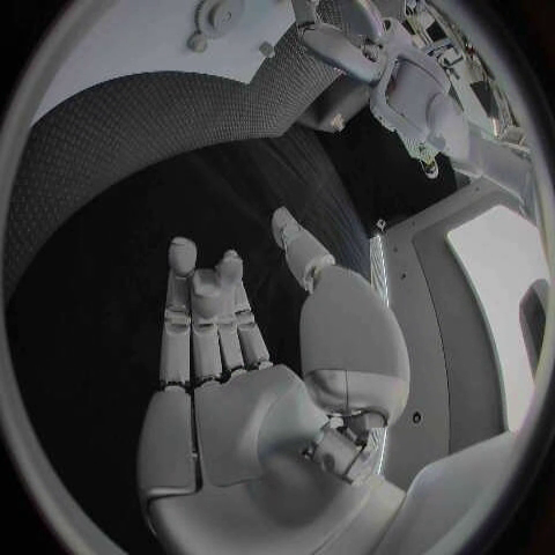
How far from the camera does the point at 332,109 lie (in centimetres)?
98.9

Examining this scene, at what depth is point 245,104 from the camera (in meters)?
0.29

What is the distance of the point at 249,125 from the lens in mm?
387

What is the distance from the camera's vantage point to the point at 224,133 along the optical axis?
0.34 metres

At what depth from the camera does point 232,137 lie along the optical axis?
0.38 metres

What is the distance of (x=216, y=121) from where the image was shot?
0.27 metres
